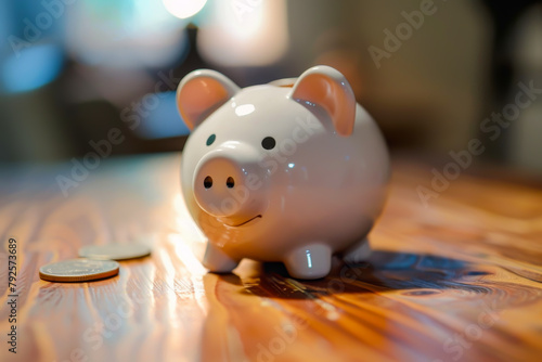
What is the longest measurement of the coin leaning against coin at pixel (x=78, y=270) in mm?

25

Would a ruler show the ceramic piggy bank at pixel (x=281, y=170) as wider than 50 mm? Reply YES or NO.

YES.

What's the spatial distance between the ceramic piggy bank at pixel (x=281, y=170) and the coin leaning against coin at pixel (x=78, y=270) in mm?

77

